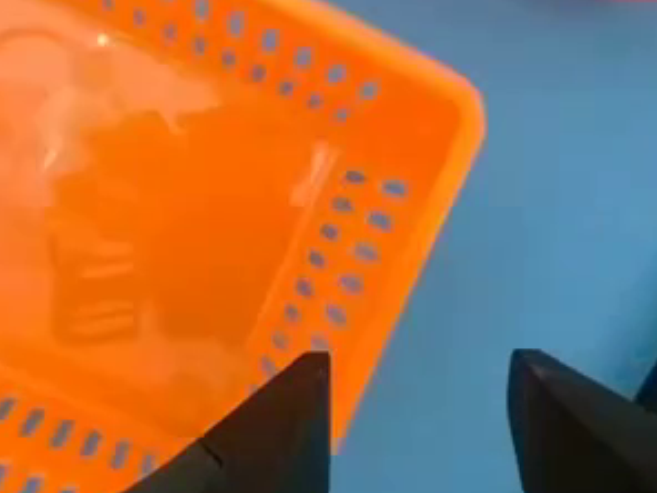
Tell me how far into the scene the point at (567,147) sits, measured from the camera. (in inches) 7 in
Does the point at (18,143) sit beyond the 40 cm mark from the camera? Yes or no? no
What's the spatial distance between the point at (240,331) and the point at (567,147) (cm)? 10 cm
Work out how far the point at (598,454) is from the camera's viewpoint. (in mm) 74 mm
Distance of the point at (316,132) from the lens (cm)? 18 cm
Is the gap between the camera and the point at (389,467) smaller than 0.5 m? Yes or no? yes
